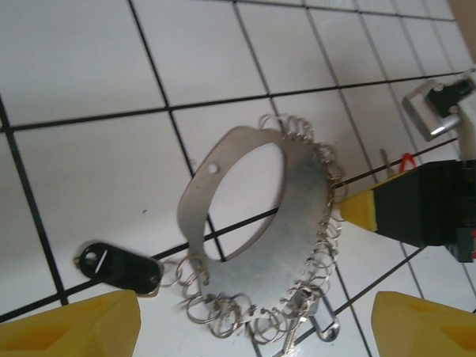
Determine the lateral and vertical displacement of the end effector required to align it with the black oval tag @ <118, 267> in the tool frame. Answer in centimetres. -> Left: 8.2 cm, then down: 5.2 cm.
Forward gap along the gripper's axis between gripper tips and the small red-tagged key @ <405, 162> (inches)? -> Roughly 10.9 in.
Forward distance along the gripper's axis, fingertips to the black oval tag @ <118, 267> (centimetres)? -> Roughly 7.8 cm.
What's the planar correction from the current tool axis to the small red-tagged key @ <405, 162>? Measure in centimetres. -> Right: 17.9 cm, then down: 6.0 cm.
